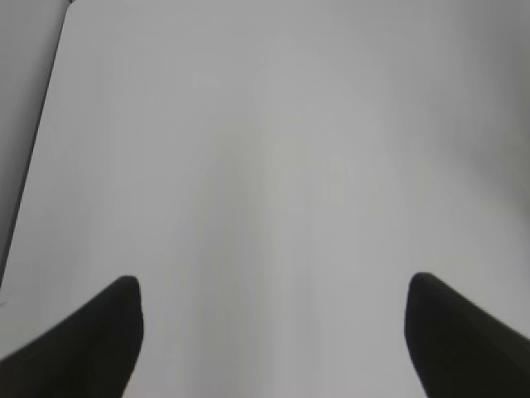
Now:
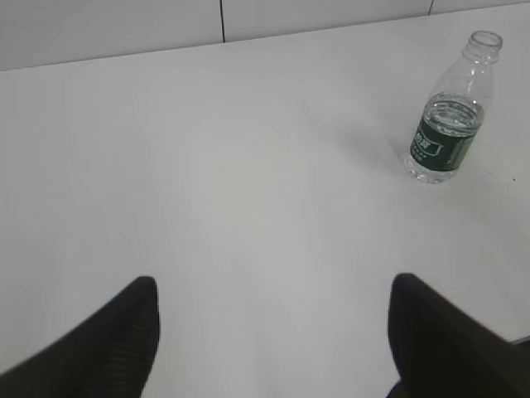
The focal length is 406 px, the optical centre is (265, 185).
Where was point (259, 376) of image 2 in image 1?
out of view
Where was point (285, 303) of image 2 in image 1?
[364, 368]
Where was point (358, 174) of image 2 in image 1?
[481, 218]
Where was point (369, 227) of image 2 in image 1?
[477, 295]
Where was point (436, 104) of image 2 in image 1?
out of view
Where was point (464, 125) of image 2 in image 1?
out of view
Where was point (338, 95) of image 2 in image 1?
[481, 88]
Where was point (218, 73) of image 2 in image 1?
[335, 28]
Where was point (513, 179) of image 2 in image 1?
out of view
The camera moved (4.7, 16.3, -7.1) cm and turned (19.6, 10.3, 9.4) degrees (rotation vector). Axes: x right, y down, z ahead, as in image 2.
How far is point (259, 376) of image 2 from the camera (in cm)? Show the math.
Same point in image 1: out of view, so can't triangulate
Estimated depth ≈ 34.3 cm
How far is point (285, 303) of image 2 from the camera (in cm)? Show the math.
Same point in image 1: (364, 368)
Lens distortion: small
Corrected for the turn = (364, 368) rotated by (-19.6, -10.3, -9.4) degrees = (350, 543)
Parallax in y = 543 - 303 = 240 px
Pixels from centre = 543 - 185 = 358 px
Depth = (focal length × move down - pixels from centre × move ahead) / parallax = (406 × 16.3 - 358 × (-7.1)) / 240 = (6617.8 - (-2541.8)) / 240 = 9159.6 / 240 = 38.2 cm
